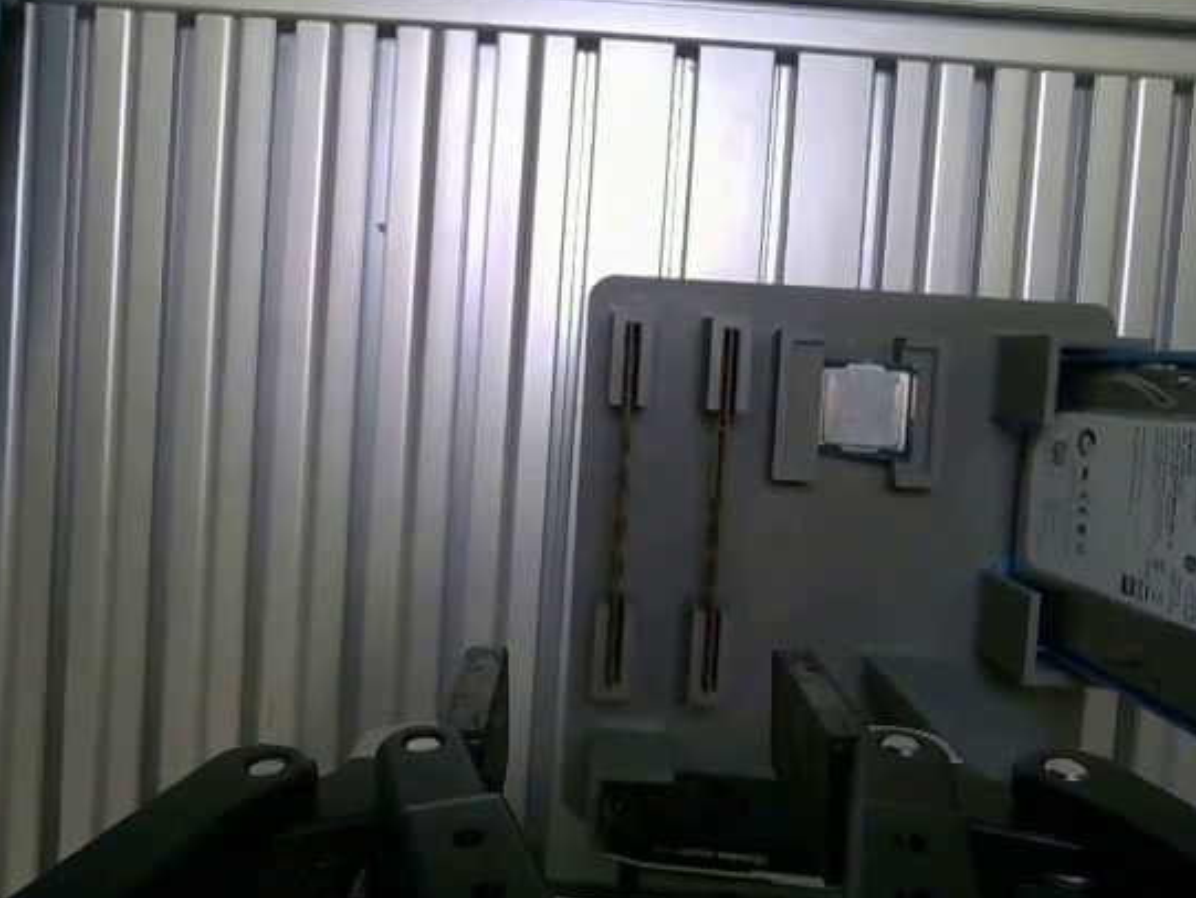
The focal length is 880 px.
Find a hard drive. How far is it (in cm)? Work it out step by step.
Location: (1148, 503)
Edges: (1149, 352), (1149, 702)
Apparent size = 702 - 352 = 350 px
Physical size ≈ 10.6 cm
Depth = focal length × physical size / apparent size = 880 × 10.6 / 350 = 26.7 cm
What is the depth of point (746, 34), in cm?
34.1
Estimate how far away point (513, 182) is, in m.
0.343
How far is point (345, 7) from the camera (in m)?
0.341
